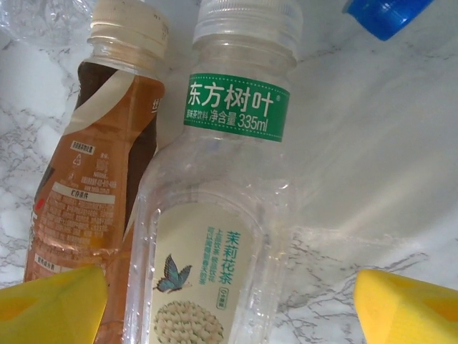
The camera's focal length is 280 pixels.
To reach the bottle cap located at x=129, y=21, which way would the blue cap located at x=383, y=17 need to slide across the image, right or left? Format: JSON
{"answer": "left"}
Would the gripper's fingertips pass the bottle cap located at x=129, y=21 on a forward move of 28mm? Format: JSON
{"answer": false}
